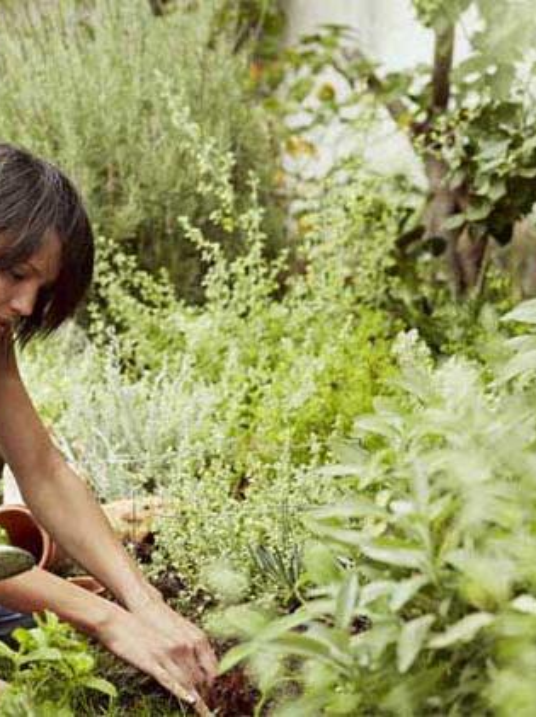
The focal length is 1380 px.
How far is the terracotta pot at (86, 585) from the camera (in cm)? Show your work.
Edge pixels: (69, 576), (106, 593)
Actual size ≈ 8.1 cm
Size in pixels = sqrt((106 - 69)^2 + (593 - 576)^2) = 41 px
Distance = focal length * actual size / size in pixels = 1380 * 8.1 / 41 = 272.6 cm
